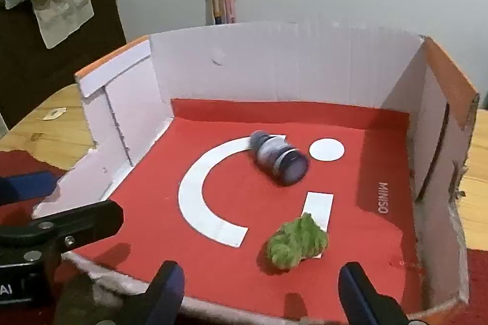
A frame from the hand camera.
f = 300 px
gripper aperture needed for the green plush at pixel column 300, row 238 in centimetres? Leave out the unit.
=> 2.4
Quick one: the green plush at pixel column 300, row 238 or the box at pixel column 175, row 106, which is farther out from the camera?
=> box
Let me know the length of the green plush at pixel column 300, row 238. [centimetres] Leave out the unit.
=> 3.6
